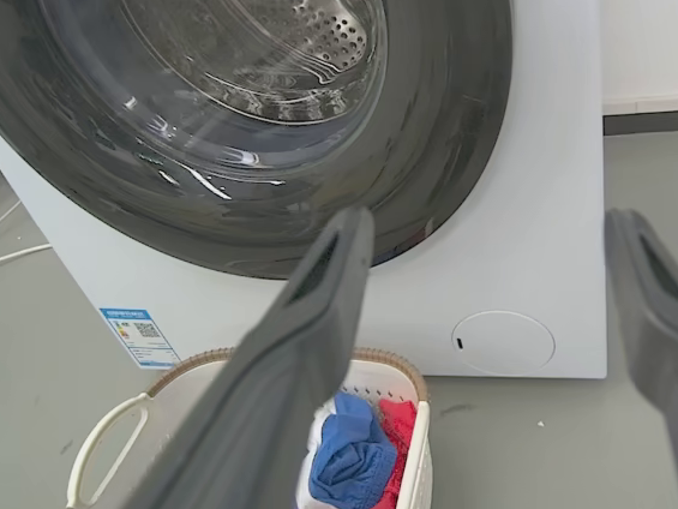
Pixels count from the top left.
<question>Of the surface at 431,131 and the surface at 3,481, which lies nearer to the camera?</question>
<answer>The surface at 431,131.</answer>
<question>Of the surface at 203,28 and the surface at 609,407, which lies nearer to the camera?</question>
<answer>The surface at 203,28.</answer>
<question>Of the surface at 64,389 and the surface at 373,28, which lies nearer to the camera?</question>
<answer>The surface at 373,28.</answer>
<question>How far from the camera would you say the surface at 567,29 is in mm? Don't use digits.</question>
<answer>Three hundred ninety-one millimetres.</answer>
